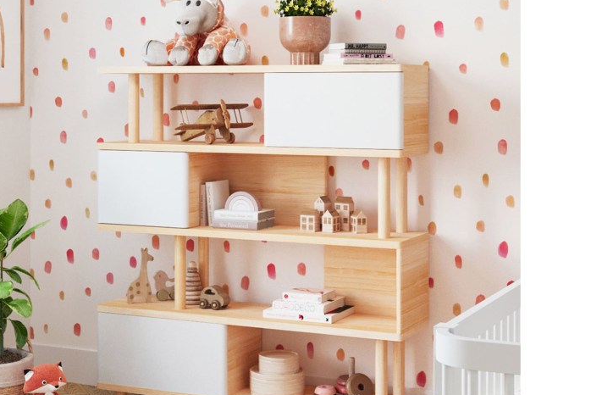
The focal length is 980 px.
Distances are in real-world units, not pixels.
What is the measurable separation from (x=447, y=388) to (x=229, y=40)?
204cm

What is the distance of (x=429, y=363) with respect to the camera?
12.5 feet

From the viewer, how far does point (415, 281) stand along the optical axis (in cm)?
366

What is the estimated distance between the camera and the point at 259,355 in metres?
3.87

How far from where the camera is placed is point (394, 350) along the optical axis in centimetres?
369

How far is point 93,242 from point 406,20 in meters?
1.71

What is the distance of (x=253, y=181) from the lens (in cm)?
404

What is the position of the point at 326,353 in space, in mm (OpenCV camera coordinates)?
(126, 632, 3977)

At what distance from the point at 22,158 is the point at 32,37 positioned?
21.6 inches

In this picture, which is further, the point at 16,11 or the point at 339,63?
the point at 16,11

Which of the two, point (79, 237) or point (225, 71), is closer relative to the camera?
point (225, 71)

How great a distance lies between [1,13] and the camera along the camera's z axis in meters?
4.27

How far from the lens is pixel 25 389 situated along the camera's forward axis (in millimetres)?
3566

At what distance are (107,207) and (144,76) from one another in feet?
2.15

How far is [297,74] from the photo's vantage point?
11.8 ft

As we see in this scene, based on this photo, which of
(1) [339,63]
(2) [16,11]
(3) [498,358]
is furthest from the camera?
(2) [16,11]

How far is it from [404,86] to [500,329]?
955mm

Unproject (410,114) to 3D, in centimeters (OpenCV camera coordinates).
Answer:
(41, -30, 353)

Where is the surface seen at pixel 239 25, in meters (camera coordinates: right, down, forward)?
(-0.23, -0.70, 4.03)

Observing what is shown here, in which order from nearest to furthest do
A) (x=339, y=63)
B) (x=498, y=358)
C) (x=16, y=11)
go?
(x=498, y=358) < (x=339, y=63) < (x=16, y=11)

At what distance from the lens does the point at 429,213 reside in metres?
3.78

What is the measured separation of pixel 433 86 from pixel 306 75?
1.65 feet
